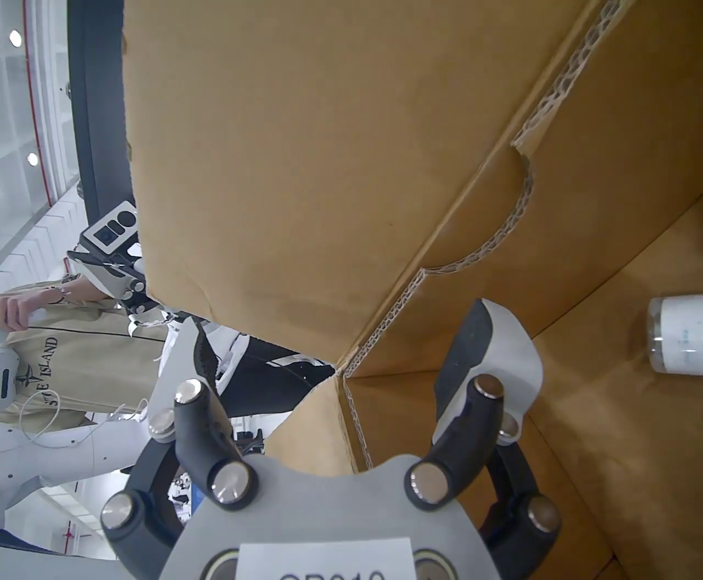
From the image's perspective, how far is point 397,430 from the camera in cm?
16.1

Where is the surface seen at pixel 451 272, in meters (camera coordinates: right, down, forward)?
(0.051, -0.009, 0.127)

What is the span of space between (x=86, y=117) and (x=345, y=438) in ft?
2.16

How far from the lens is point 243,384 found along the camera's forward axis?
71.8 centimetres

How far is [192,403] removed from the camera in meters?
0.07

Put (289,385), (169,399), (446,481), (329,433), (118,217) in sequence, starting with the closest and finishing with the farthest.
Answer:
(446,481), (169,399), (329,433), (118,217), (289,385)

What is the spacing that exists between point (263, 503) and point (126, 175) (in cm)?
87.3

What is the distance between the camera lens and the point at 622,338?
0.16 m

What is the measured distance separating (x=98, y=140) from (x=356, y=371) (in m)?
0.67

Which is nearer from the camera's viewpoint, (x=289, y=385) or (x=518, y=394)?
(x=518, y=394)

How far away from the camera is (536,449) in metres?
0.20

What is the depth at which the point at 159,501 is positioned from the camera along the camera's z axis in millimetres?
69

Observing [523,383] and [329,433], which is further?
[329,433]

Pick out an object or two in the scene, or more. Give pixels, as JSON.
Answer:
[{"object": "white cylindrical container", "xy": [676, 341]}]

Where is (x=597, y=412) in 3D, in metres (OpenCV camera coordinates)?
(0.176, 0.082, 0.174)

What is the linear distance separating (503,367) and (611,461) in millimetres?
182

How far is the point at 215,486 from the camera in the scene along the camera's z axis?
2.34 inches

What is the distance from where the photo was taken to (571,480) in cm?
18.5
